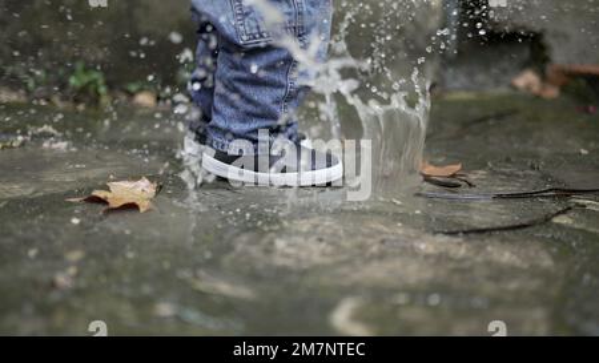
The estimated depth of the white rubber sole @ <273, 176> from the camera is 1.37 m.
From the viewpoint of this photo, the dry maple leaf @ <124, 194> is 1.28 m away.
Physically, the sneaker @ <276, 166> is about 0.18 m in length.
Lengthwise, the white rubber sole @ <273, 176> comes in at around 0.18 m.
